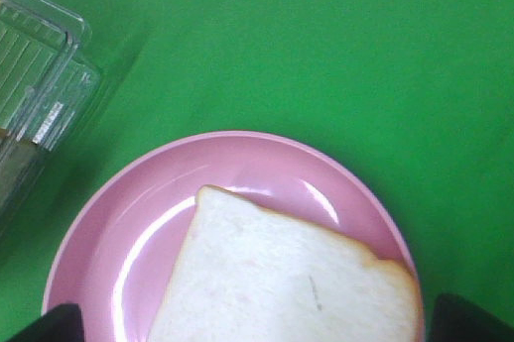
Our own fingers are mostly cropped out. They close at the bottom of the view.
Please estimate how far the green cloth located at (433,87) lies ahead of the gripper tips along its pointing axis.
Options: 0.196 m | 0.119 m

0.196 m

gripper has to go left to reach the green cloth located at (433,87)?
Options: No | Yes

No

